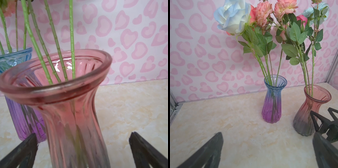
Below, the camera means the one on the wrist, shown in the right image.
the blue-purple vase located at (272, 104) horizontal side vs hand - Right.
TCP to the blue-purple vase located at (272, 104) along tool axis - 29 centimetres.
